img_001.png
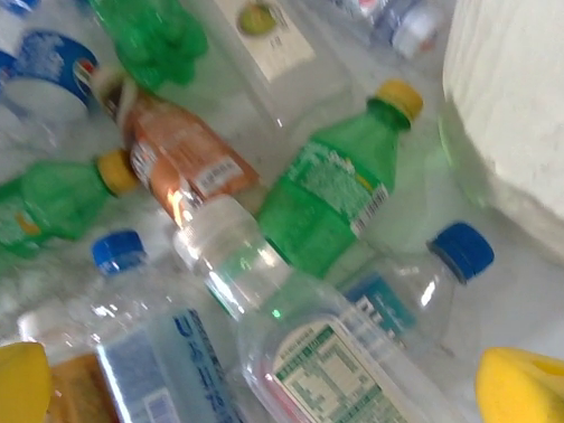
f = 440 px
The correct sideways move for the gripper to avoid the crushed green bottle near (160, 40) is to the right.
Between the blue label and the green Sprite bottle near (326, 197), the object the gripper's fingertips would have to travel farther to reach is the blue label.
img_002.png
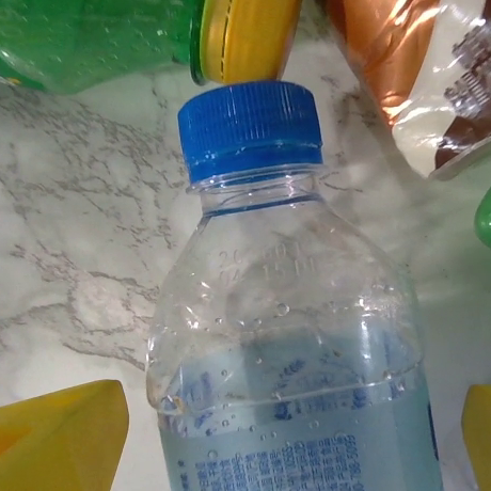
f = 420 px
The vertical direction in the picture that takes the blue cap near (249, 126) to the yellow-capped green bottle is up.
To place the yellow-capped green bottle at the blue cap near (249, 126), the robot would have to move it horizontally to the right in the image.
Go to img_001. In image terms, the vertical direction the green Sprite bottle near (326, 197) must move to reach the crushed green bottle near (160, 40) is up.
